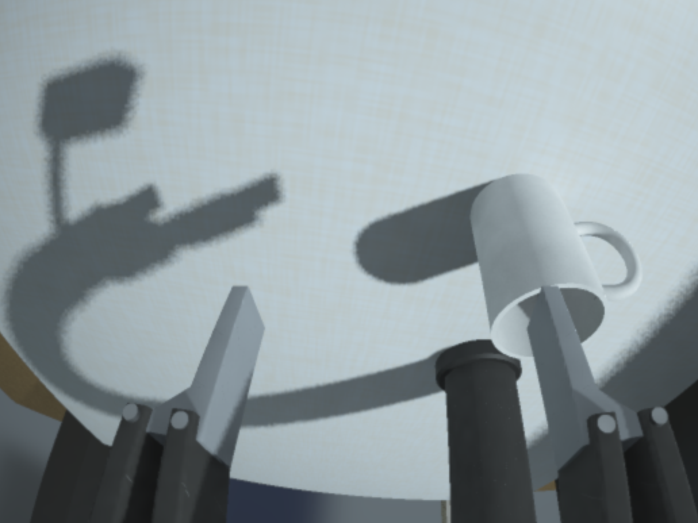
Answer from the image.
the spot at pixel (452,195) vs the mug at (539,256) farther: the spot at pixel (452,195)
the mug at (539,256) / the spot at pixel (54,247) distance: 425 millimetres
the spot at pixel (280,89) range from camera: 220 millimetres
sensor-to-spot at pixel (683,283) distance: 284 millimetres
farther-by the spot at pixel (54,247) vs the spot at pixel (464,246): 50 millimetres
